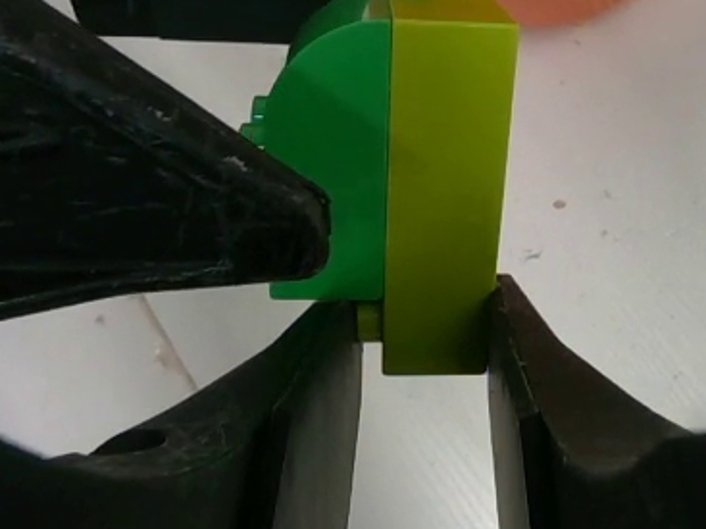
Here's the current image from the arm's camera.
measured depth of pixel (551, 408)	83 millimeters
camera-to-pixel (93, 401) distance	435 millimeters
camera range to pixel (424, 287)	131 millimeters
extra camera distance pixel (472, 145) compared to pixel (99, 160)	24 millimeters
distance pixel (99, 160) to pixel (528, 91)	294 millimeters
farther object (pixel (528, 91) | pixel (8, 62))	pixel (528, 91)
